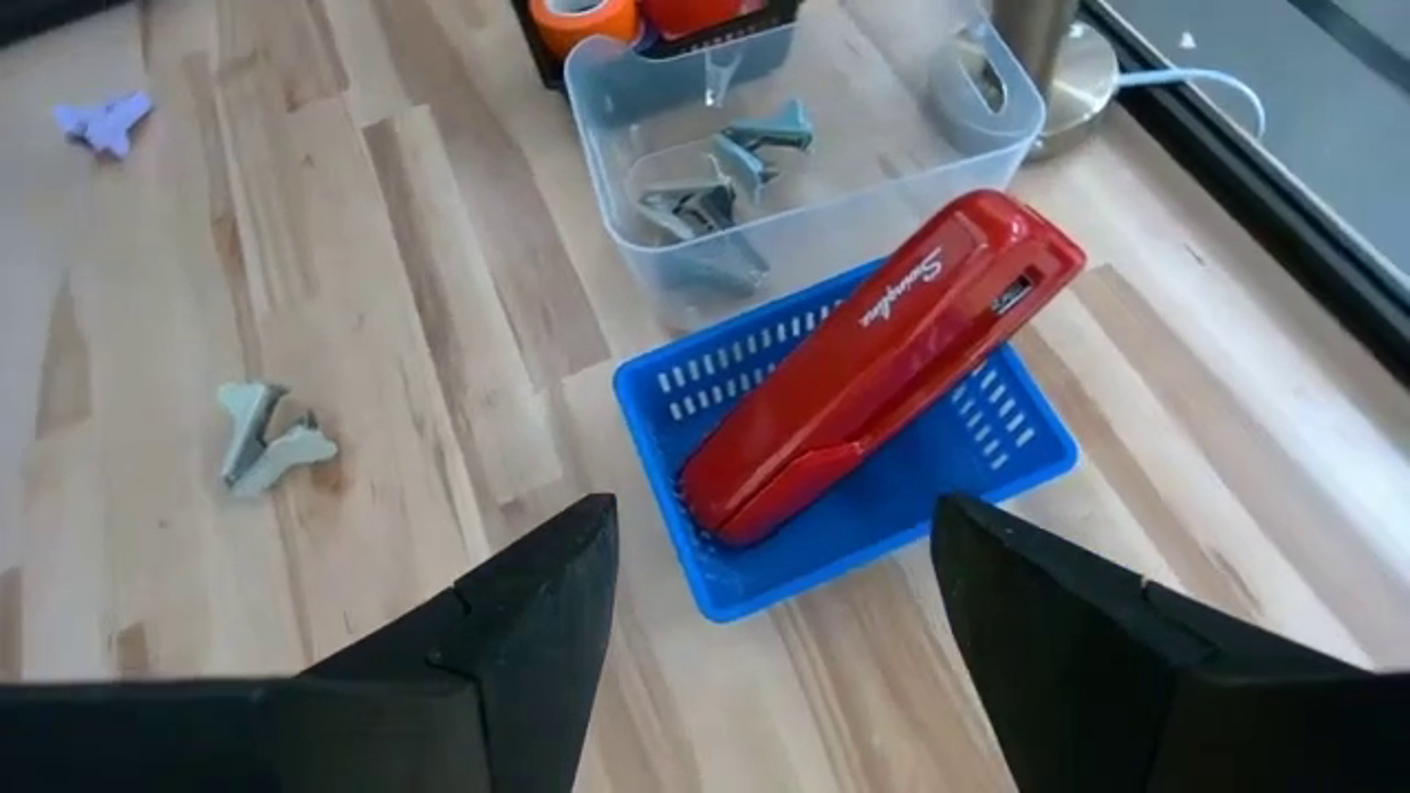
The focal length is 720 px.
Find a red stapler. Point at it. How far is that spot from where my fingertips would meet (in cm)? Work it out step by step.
Where the fingertips would meet: at (790, 516), depth: about 10.9 cm
Red stapler: at (884, 362), depth: about 24.2 cm
Forward = object depth - fingertip depth = 24.2 - 10.9 = 13.3 cm
Right of the fingertips: about 4.5 cm
Down from the fingertips: about -2.9 cm
Distance = sqrt(forward^2 + right^2 + down^2) = sqrt(13.3^2 + 4.5^2 + (-2.9)^2) = 14.3 cm
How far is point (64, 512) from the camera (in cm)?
36.2
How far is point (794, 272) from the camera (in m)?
0.350
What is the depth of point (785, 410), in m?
0.261
